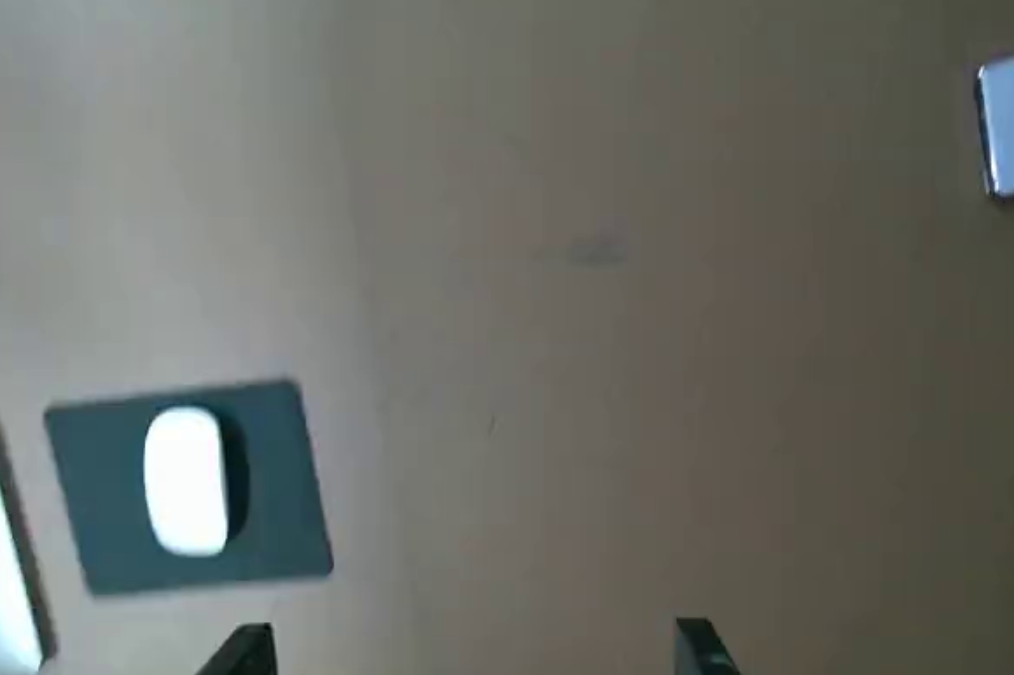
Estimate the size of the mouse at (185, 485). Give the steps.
Actual size ≈ 11.7 cm
Endpoints: (178, 408), (192, 556)
Apparent size = √((192 − 178)² + (556 − 408)²) = 149 px
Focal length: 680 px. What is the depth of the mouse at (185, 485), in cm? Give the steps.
Depth = focal length × actual size ÷ apparent size = 680 × 11.7 ÷ 149 = 53.4 cm
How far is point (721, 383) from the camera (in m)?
0.500
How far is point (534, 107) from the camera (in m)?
0.475
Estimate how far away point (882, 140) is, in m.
0.468
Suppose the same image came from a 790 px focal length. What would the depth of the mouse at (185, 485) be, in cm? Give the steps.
Depth = focal length × actual size ÷ apparent size = 790 × 11.7 ÷ 149 = 62.0 cm
